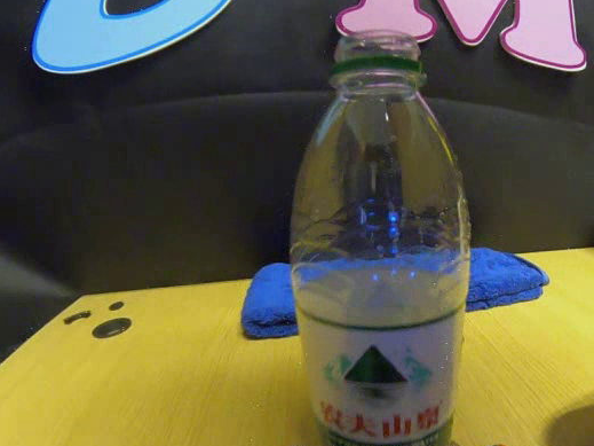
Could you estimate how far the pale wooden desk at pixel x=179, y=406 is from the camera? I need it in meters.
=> 0.238 m
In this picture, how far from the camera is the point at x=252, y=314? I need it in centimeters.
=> 33.3 cm
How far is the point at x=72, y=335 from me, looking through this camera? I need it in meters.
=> 0.383 m
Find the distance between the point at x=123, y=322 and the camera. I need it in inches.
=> 15.5 in
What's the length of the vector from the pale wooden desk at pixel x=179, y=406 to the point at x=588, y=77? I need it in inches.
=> 25.4 in
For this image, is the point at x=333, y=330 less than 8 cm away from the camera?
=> No
